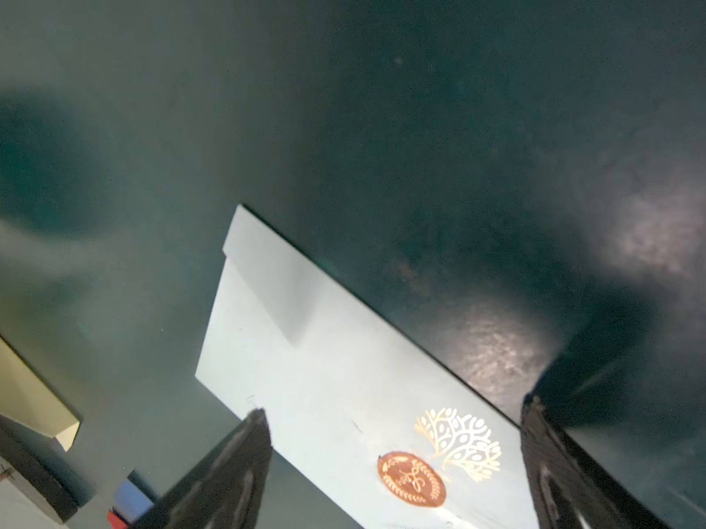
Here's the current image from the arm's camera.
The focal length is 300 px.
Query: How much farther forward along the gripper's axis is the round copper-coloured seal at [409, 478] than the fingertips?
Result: Approximately 0.9 cm.
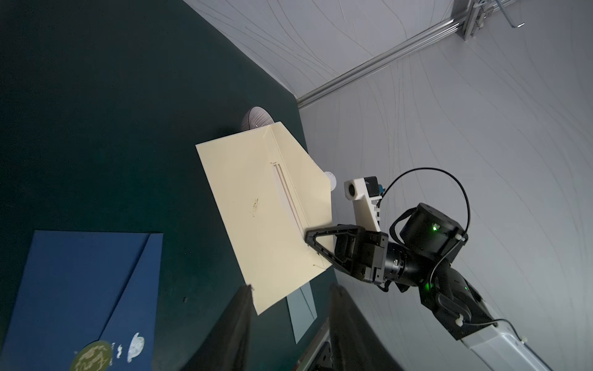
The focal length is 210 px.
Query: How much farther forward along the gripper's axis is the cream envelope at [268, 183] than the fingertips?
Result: Approximately 19.2 cm.
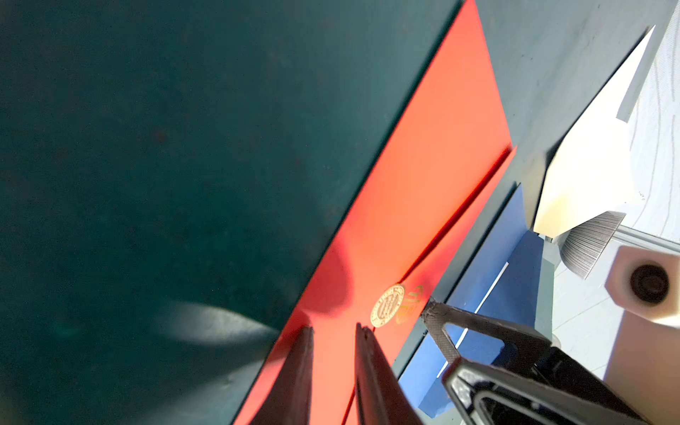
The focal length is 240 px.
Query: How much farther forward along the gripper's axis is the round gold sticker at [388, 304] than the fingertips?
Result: Approximately 3.0 cm.
